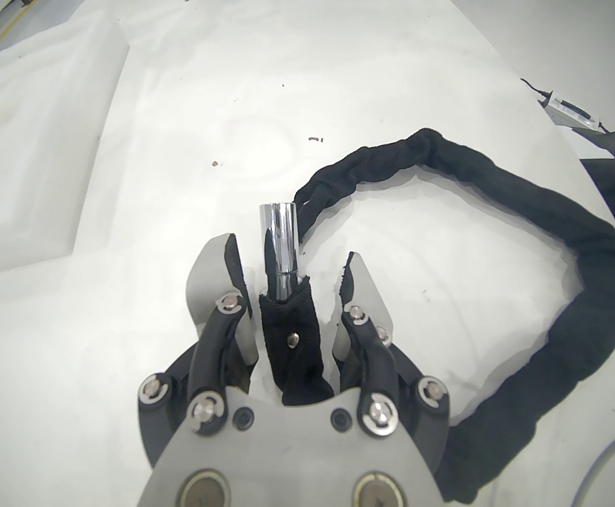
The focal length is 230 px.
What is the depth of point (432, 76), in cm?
20.3
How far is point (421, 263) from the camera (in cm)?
13.7
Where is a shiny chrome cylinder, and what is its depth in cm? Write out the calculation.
Pixel: (279, 240)
Edge pixels: (277, 203), (285, 299)
Size in the image = sqrt((285 - 277)^2 + (299 - 203)^2) = 96 px
Actual size: about 4.7 cm
Depth = focal length * actual size / size in the image = 230 * 4.7 / 96 = 11.3 cm
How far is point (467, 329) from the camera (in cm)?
12.2
